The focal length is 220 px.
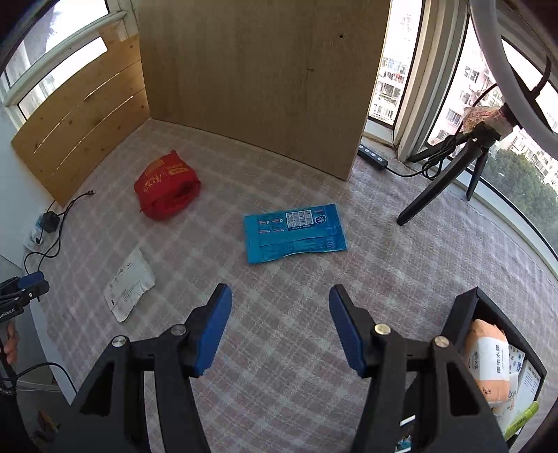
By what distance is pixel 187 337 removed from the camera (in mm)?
72

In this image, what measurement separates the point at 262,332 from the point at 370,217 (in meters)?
0.204

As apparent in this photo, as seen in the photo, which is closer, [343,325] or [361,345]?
[361,345]

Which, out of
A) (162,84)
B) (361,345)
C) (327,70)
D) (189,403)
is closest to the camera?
(189,403)

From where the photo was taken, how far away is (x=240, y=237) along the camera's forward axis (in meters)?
0.275

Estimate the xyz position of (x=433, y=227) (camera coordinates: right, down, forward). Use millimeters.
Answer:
(232, -8, 264)

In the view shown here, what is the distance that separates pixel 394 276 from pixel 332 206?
4.91 inches

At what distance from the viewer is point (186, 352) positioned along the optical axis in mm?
66

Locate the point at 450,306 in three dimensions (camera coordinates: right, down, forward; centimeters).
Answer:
(22.9, 9.9, 20.8)

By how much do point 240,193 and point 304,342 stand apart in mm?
220

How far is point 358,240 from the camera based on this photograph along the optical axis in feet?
0.864

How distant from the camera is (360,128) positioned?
238 millimetres

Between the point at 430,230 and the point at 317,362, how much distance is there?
0.241 m

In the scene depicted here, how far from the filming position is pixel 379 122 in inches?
13.66

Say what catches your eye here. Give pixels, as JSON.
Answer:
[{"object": "orange-and-white pack", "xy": [488, 362]}]

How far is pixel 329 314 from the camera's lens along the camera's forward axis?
0.223m

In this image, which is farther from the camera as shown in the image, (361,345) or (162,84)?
(162,84)

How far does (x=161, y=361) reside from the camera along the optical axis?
2.18 inches
